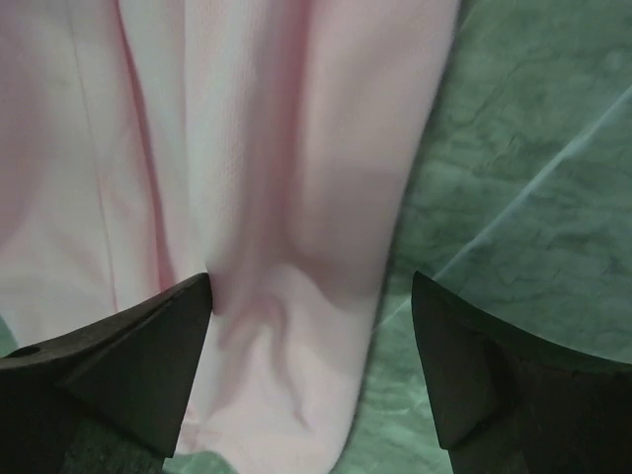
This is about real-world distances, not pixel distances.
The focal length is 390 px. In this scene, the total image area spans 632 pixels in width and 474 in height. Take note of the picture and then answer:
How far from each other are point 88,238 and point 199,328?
110 mm

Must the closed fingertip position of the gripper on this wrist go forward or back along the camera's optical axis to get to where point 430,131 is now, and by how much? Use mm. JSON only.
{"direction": "back", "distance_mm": 27}

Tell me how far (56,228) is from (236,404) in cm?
13.6

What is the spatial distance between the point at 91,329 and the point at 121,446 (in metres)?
0.03

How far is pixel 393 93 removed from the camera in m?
0.12

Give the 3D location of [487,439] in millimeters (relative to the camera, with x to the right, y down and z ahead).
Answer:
(33, 42, 79)

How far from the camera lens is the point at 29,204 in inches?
8.19

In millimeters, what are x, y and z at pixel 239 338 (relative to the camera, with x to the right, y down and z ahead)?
(-39, 48, 181)

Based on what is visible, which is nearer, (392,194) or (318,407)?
(392,194)

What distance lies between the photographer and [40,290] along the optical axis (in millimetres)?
237

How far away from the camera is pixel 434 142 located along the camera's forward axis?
123mm

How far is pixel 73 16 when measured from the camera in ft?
0.48

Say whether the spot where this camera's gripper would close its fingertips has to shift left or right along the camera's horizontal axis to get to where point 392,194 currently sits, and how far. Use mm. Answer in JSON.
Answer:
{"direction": "right", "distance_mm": 29}

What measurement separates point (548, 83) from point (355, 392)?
0.15 meters

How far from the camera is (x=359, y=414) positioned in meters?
0.20

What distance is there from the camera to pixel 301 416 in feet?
0.67

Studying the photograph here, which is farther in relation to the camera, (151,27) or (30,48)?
(30,48)

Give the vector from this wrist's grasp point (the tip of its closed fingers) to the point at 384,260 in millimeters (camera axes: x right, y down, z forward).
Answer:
(28, -9, -2)

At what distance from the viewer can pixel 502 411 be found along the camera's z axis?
0.236 ft

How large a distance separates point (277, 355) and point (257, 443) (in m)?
0.08

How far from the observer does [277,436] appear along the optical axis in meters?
0.22

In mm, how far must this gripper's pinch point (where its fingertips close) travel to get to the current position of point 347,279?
16

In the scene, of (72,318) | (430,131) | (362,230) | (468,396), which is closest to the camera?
(468,396)

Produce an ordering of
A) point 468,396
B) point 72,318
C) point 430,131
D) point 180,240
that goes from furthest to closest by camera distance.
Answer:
1. point 72,318
2. point 180,240
3. point 430,131
4. point 468,396

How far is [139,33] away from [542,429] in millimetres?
166

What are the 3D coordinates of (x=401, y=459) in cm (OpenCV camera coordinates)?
(4.1, 12.0, 20.6)

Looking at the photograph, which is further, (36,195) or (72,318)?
(72,318)
